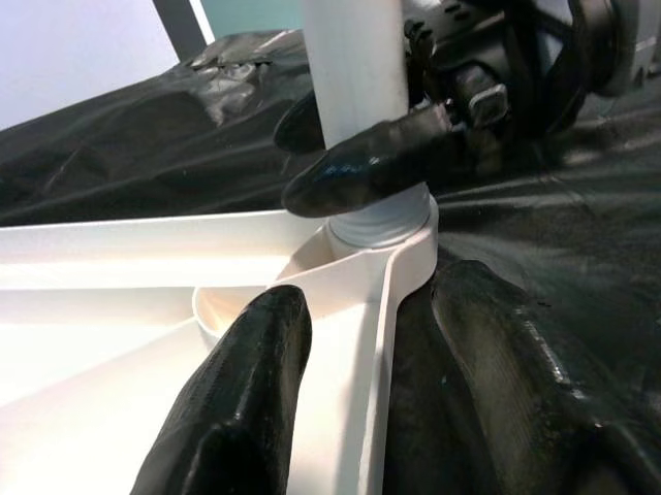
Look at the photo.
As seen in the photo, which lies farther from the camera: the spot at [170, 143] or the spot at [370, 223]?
The spot at [170, 143] sits farther back.
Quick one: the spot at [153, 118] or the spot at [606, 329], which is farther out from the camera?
The spot at [153, 118] sits farther back.
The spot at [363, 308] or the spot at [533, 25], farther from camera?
The spot at [363, 308], it's more distant.
